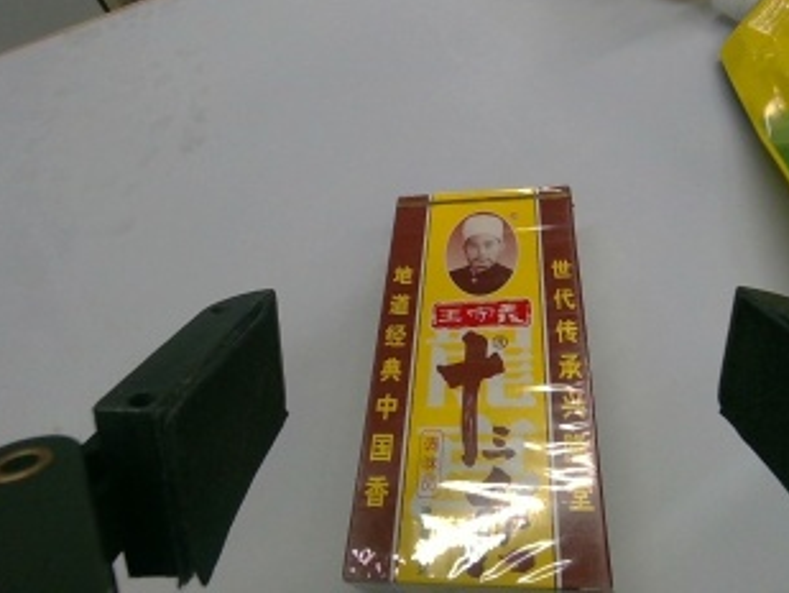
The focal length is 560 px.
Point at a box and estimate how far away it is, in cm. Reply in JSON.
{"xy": [476, 509], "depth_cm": 12.7}
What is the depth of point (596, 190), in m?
0.21
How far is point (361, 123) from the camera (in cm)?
25.9
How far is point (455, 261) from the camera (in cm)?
17.1
